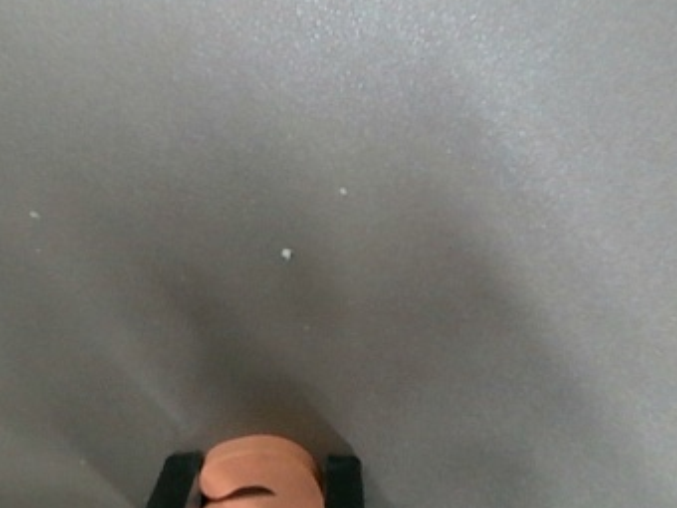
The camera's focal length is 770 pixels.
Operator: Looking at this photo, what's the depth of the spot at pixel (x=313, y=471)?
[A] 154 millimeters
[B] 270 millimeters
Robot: A
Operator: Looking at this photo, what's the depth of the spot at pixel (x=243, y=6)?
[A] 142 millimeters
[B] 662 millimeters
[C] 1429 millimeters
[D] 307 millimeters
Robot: A
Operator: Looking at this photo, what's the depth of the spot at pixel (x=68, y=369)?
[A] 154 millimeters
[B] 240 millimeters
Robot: A
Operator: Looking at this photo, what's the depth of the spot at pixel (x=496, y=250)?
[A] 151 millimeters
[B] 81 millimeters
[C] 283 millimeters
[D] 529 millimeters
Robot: A
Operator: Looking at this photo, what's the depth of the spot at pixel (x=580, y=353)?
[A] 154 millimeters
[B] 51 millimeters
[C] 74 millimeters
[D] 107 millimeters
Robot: A
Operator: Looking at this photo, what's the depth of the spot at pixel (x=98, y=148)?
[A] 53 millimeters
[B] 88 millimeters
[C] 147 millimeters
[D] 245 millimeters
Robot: C
